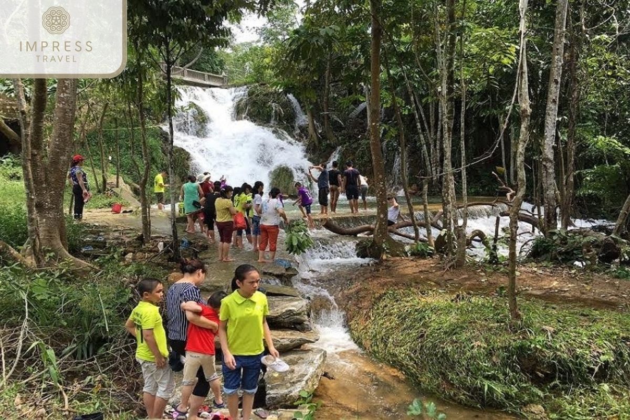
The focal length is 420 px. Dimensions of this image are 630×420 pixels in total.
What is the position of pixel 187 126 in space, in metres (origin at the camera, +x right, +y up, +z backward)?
(-6.12, 4.00, -20.41)

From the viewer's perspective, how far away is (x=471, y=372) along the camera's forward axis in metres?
4.20

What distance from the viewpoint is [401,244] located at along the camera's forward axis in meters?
8.23

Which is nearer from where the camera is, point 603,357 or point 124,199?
point 603,357

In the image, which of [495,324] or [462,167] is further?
[462,167]

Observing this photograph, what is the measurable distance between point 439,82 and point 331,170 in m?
5.33

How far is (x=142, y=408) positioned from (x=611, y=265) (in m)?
7.19

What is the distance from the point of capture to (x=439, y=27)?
692 centimetres

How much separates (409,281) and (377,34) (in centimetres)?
407

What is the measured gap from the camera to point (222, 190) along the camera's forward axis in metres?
7.09

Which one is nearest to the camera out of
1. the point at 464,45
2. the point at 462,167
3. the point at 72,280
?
the point at 72,280

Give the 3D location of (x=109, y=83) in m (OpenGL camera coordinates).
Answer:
(-3.99, 2.46, -8.27)

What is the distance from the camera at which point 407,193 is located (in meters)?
8.14

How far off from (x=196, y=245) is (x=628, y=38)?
12.6 metres

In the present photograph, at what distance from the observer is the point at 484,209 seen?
1338cm

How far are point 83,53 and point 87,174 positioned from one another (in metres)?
17.1

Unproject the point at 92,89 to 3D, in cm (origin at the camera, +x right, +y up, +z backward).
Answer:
(-667, 361, -1271)

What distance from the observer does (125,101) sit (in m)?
10.8

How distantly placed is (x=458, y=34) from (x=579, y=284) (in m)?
4.27

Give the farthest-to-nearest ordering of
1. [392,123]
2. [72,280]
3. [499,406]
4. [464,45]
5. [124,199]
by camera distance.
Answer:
[392,123] > [124,199] > [464,45] > [72,280] > [499,406]

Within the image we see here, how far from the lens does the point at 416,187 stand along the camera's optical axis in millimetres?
18984

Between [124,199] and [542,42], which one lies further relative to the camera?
[124,199]

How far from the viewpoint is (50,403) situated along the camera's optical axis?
3.28m
